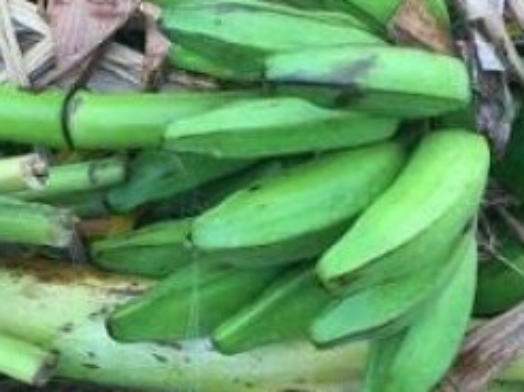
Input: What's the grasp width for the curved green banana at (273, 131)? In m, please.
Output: 0.035 meters.
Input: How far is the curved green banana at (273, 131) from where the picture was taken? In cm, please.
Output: 169.8 centimeters.
